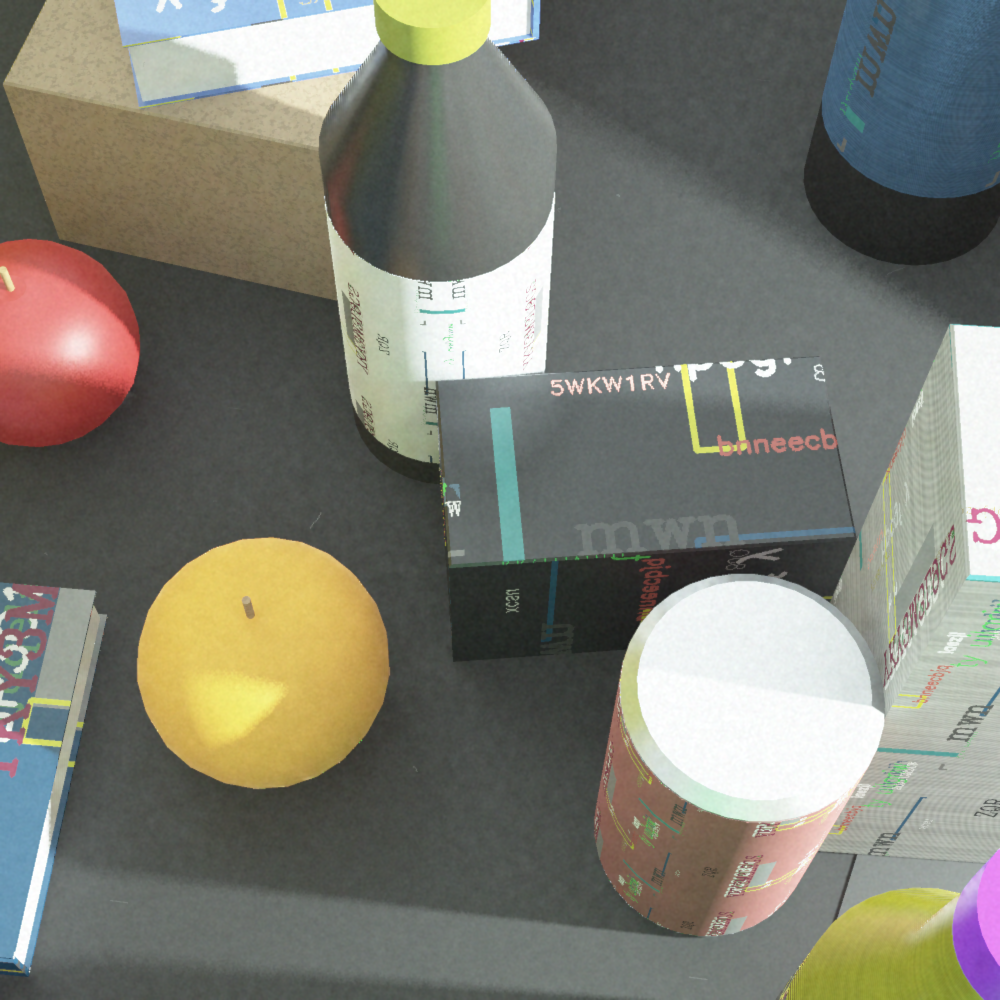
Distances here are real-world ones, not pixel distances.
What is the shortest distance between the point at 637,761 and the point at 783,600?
5.6 cm

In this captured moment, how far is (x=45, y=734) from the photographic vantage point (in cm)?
52.0

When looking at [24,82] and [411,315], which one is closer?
[411,315]

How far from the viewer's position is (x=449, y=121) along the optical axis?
443mm

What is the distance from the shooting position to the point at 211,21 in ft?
1.74

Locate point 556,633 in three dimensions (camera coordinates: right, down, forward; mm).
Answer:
(18, 42, 539)

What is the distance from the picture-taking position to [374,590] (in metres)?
0.57

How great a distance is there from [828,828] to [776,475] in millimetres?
111

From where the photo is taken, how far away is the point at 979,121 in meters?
0.56

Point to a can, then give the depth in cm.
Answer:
[732,750], 41.2 cm

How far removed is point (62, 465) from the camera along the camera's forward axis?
1.927 feet

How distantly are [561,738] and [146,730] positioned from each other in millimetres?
133

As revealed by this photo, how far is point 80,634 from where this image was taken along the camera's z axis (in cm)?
53.6

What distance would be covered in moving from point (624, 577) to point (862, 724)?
0.11m

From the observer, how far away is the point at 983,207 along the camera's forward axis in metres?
0.61

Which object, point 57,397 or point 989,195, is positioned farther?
point 989,195

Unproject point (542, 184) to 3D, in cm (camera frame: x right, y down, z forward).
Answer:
(1.2, -8.7, 47.0)

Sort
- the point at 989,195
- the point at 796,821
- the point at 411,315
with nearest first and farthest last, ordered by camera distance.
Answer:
the point at 796,821
the point at 411,315
the point at 989,195
